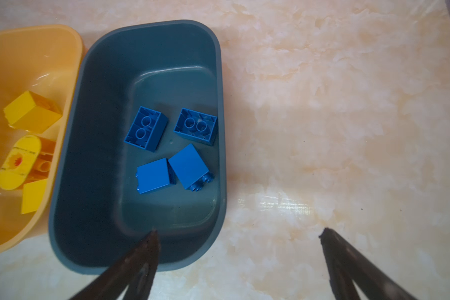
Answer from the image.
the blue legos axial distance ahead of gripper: 0.096 meters
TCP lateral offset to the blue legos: 0.055 meters left
